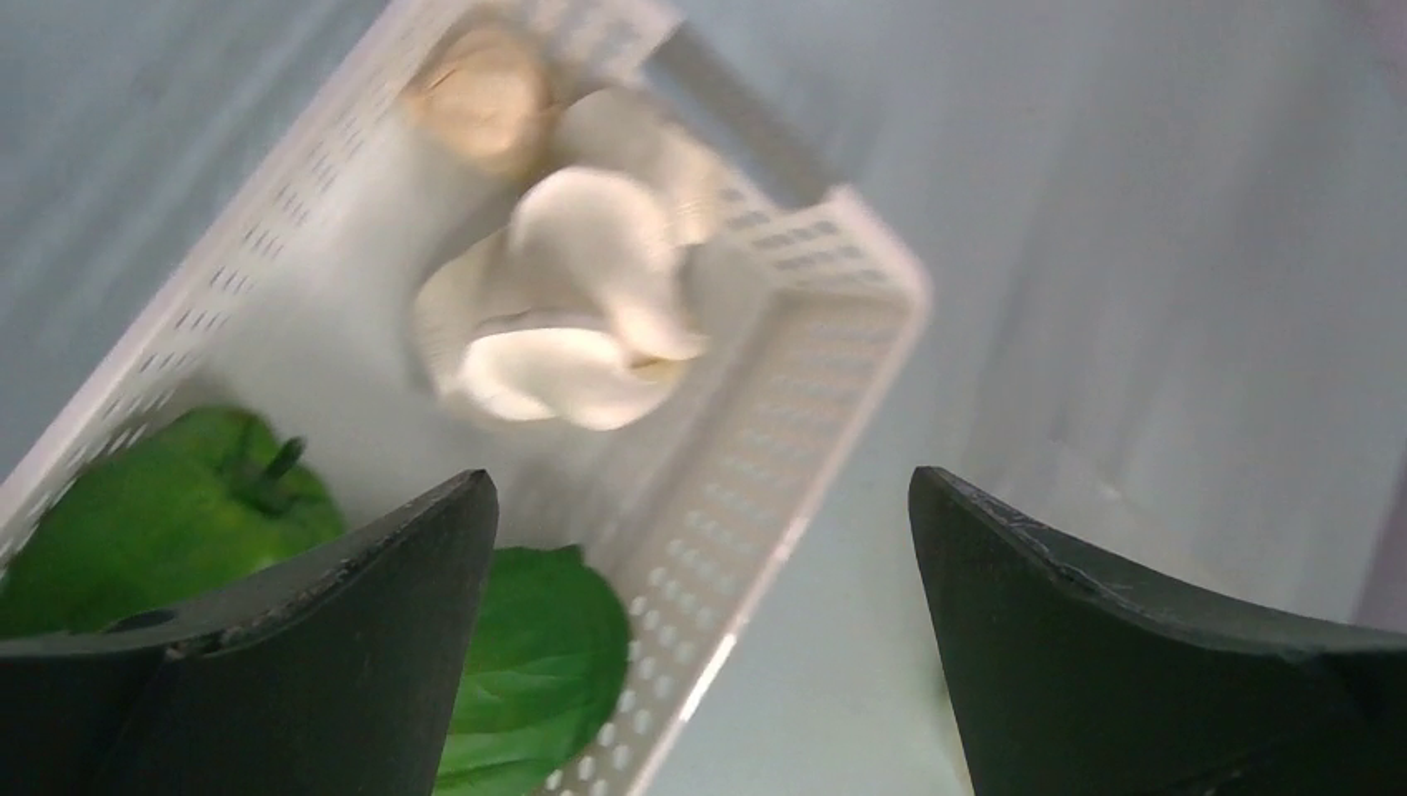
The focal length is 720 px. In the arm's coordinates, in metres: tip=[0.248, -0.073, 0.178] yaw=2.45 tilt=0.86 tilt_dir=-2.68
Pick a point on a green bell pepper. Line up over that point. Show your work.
Green bell pepper: at (168, 516)
Going straight down, the gripper lands at: (563, 419)
Offset right in the picture ~ -0.116 m
Offset up in the picture ~ -0.018 m
Picture right, in the arm's axes = (cos(yaw), sin(yaw)) = (cos(2.45), sin(2.45)) = (-0.770, 0.638)
Picture up, in the arm's axes = (-sin(yaw), cos(yaw)) = (-0.638, -0.770)
Move = offset right * picture right + offset up * picture up = -0.116 * (-0.770, 0.638) + (-0.018) * (-0.638, -0.770) = (0.101, -0.060) m
New position = tip + move = (0.248, -0.073) + (0.101, -0.060) = (0.349, -0.133) m
Length of the move = sqrt(0.101**2 + (-0.060)**2) = 0.117 m
Lined up to begin with (within 0.02 m)? 0.117 >= 0.02, so no
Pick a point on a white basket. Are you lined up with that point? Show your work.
White basket: at (798, 431)
Going straight down, the gripper lands at: (563, 419)
Offset right in the picture ~ 0.098 m
Offset up in the picture ~ -0.012 m
Picture right, in the arm's axes = (cos(yaw), sin(yaw)) = (cos(2.45), sin(2.45)) = (-0.770, 0.638)
Picture up, in the arm's axes = (-sin(yaw), cos(yaw)) = (-0.638, -0.770)
Move = offset right * picture right + offset up * picture up = 0.098 * (-0.770, 0.638) + (-0.012) * (-0.638, -0.770) = (-0.068, 0.072) m
New position = tip + move = (0.248, -0.073) + (-0.068, 0.072) = (0.180, -0.001) m
Length of the move = sqrt((-0.068)**2 + 0.072**2) = 0.099 m
Lined up (within 0.02 m)? 0.099 >= 0.02, so no
